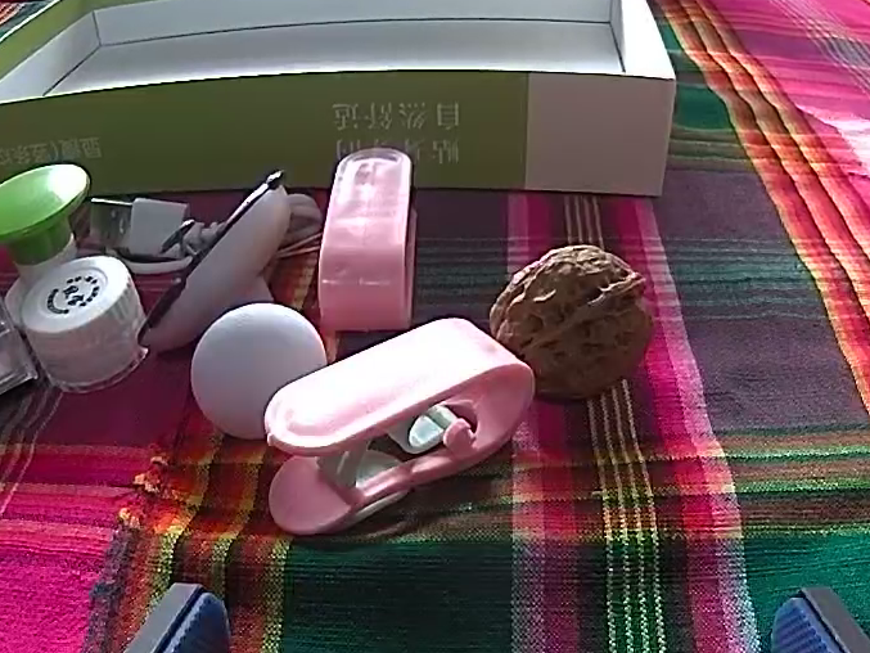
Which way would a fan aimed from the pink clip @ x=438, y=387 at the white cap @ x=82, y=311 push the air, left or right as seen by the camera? Left.
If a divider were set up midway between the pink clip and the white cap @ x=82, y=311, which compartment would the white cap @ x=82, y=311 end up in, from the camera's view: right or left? Left.
